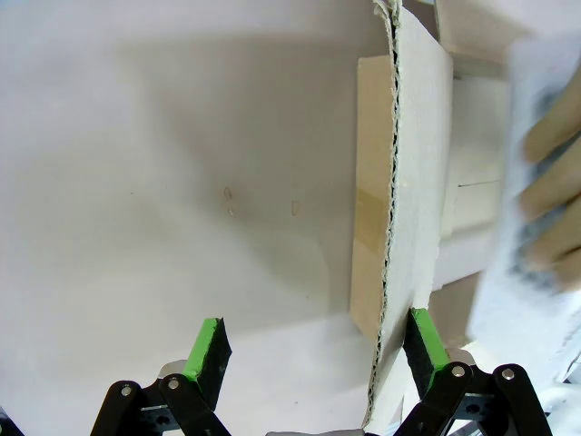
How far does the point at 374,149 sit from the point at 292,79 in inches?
3.25

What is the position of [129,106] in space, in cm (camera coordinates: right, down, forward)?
(-11.2, -8.1, 20.0)

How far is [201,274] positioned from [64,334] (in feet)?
0.478

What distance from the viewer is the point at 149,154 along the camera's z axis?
0.217 meters

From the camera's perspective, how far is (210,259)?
0.854 feet

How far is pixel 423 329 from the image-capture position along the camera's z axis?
0.385ft

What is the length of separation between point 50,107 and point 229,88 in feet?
0.437

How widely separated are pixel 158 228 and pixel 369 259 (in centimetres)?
17.5

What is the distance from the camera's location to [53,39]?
16.2 cm

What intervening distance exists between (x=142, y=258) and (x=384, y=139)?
0.677 ft

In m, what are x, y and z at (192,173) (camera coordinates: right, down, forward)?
(-0.071, -0.037, 0.233)

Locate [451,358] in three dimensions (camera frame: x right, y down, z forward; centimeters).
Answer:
(5.6, 4.7, 9.8)

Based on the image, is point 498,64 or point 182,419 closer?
point 182,419

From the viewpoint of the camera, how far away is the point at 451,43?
0.159m

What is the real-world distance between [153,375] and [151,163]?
0.673 ft

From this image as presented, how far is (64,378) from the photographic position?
0.249m

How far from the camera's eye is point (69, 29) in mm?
164

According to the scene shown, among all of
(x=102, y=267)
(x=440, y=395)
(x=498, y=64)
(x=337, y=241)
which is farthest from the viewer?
(x=337, y=241)

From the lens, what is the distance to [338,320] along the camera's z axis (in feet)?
1.086

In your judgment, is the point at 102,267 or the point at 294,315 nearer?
the point at 102,267

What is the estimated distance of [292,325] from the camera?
31.3 centimetres

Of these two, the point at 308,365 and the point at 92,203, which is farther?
the point at 308,365

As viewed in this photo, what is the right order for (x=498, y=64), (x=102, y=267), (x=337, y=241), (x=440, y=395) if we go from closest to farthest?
(x=440, y=395) < (x=498, y=64) < (x=102, y=267) < (x=337, y=241)
